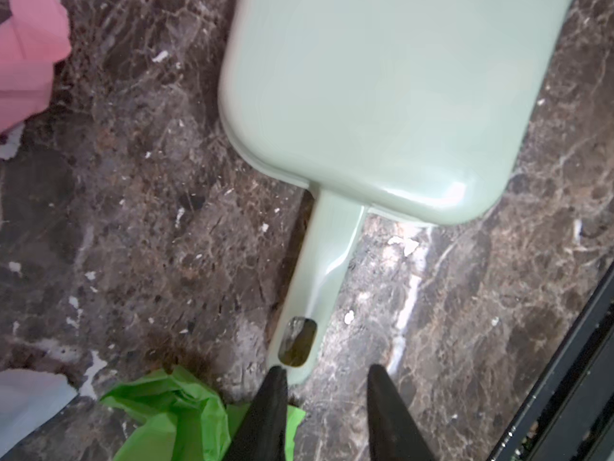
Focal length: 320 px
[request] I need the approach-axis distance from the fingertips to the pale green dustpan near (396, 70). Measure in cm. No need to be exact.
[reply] Roughly 6 cm ahead of the tips.
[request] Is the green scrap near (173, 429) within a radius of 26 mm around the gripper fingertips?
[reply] no
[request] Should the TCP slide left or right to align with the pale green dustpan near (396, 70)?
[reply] The pale green dustpan near (396, 70)? right.
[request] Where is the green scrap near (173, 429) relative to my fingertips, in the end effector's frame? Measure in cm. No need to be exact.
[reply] It's 5 cm to the left, 3 cm down and 1 cm forward.
